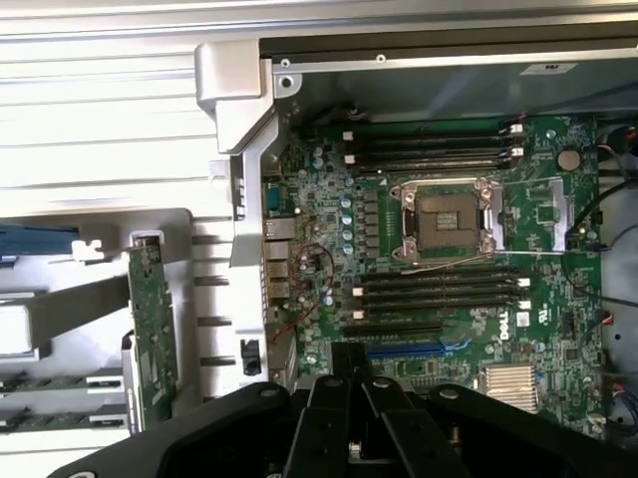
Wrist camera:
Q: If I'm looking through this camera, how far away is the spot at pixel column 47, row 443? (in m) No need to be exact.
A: Around 0.38 m.
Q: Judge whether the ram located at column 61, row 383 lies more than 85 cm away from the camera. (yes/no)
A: no
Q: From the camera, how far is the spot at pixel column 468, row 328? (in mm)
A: Somewhere near 362 mm.
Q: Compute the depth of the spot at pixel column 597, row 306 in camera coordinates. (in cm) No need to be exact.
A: Depth: 36 cm.
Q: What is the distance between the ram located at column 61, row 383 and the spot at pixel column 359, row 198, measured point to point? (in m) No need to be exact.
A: I get 0.33 m.
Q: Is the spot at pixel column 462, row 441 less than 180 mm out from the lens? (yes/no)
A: yes
